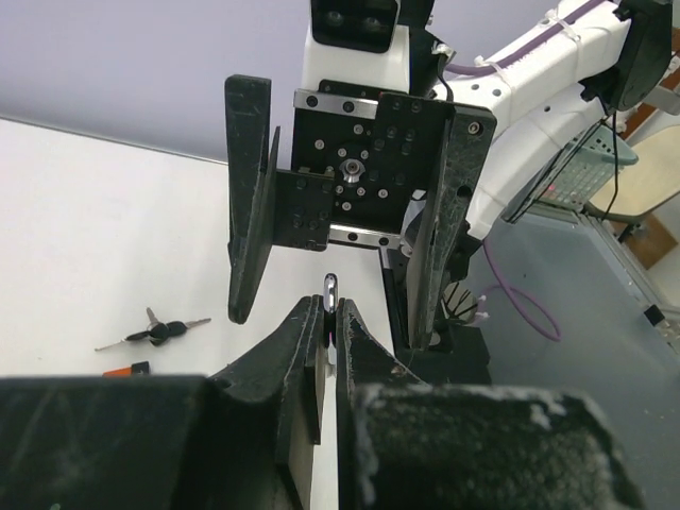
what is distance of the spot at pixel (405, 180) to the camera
Looks like 240 mm.
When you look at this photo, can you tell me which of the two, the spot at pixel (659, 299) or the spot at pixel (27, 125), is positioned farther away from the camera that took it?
The spot at pixel (659, 299) is farther.
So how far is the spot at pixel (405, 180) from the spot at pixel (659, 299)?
roughly 812 mm
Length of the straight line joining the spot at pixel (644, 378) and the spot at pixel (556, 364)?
Approximately 161 mm.
